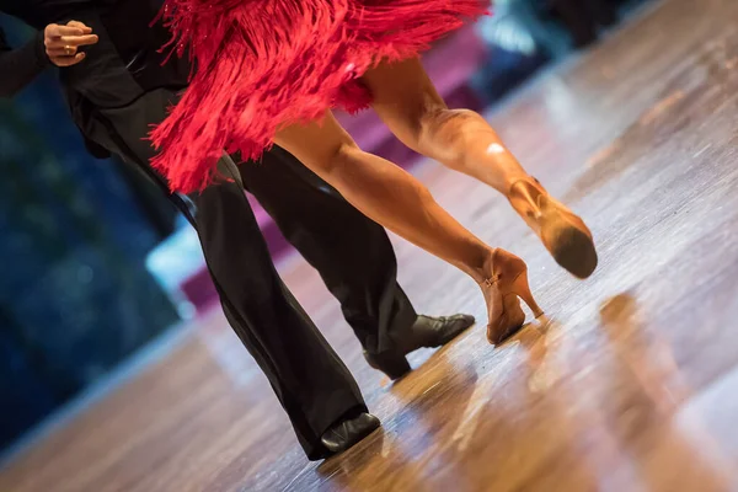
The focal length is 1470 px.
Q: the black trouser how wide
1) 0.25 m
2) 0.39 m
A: 2)
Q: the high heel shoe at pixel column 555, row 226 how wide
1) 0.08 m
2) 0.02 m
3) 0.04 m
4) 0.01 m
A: 1)
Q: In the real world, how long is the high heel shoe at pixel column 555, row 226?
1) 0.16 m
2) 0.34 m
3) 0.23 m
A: 3)
